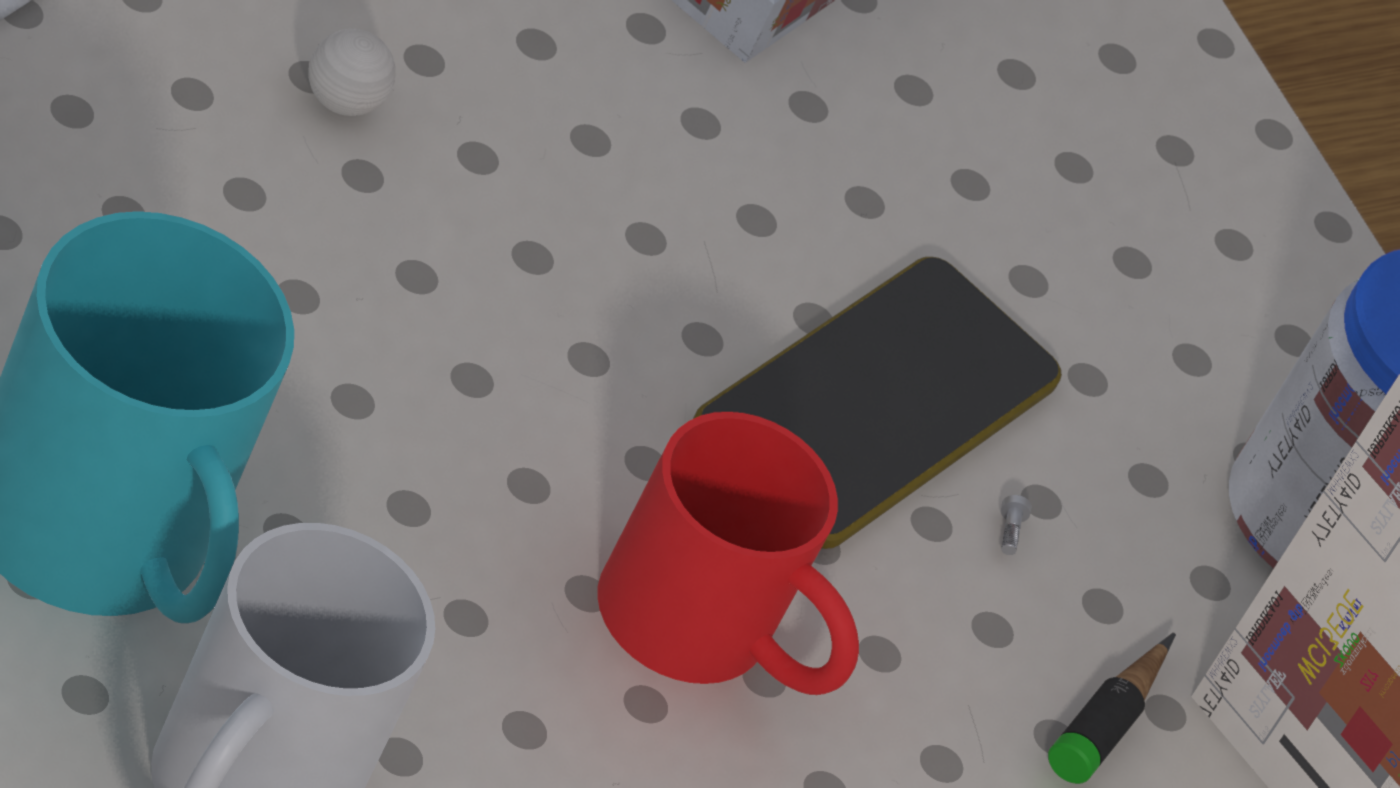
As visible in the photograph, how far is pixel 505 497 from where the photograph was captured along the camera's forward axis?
84.57 inches

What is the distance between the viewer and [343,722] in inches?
76.56

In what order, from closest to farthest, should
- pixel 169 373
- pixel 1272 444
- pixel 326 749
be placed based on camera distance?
pixel 326 749 < pixel 169 373 < pixel 1272 444

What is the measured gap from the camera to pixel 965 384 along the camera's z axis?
7.383 ft

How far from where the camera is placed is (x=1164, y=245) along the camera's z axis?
2.349 metres

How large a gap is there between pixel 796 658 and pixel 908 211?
0.800 ft

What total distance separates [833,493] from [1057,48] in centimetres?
36.7

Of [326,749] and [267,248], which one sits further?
[267,248]

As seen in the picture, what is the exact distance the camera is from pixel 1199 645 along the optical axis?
2.214m

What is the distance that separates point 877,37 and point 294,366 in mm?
338

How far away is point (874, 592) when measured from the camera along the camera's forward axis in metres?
2.178

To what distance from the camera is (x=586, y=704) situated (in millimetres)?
2098

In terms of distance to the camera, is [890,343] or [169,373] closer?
[169,373]

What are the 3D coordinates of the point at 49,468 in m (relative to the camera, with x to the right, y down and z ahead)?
(-0.223, 0.026, 2.003)

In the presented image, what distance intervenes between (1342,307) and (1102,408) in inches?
4.80

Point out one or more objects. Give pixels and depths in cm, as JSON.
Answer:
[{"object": "marker", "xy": [1106, 717], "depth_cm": 215.0}]

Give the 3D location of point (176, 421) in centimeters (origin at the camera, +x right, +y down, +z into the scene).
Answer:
(-17.7, 0.9, 197.2)

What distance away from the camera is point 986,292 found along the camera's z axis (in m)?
2.298
